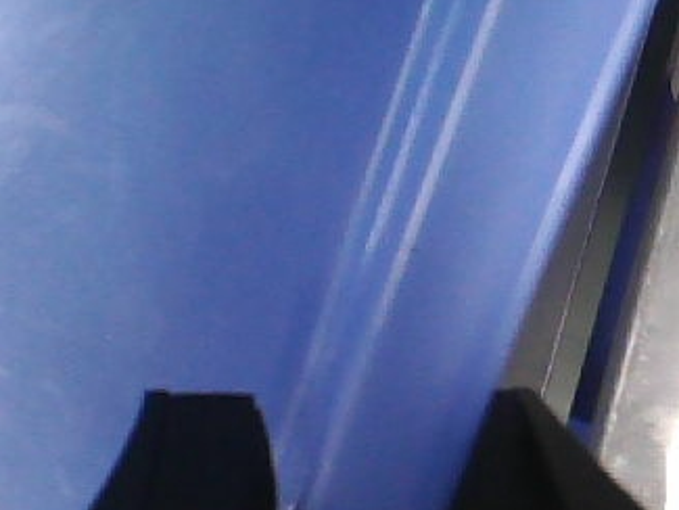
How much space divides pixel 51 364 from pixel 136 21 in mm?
58

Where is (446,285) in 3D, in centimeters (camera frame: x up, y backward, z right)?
(-0.3, -11.0, 1.1)

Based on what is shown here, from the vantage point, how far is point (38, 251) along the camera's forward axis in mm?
168

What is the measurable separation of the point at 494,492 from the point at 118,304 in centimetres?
9.0

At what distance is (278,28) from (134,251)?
0.043 meters

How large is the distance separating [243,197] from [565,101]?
6.8cm

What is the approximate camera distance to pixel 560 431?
0.330ft

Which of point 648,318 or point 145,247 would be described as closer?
point 145,247

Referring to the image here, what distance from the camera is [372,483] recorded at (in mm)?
103

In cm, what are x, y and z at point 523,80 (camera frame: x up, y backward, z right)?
(2.0, -11.8, 2.1)

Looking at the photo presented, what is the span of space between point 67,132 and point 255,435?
8.2cm

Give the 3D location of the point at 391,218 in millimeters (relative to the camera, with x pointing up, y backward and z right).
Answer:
(6, -156, 8)

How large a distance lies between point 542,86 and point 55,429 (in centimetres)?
10.5

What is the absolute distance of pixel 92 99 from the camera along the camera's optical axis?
163mm

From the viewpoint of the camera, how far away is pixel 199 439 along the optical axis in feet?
0.324

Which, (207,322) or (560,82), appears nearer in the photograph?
(560,82)

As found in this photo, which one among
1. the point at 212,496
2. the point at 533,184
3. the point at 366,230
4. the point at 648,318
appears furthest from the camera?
the point at 648,318

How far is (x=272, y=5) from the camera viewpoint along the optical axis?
16.1cm

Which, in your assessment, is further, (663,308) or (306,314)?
(663,308)

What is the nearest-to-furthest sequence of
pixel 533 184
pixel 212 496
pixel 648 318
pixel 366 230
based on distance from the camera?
pixel 212 496
pixel 533 184
pixel 366 230
pixel 648 318

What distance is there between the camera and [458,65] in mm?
150

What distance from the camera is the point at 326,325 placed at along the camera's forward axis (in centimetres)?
16.5

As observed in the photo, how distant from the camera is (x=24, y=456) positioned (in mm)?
177
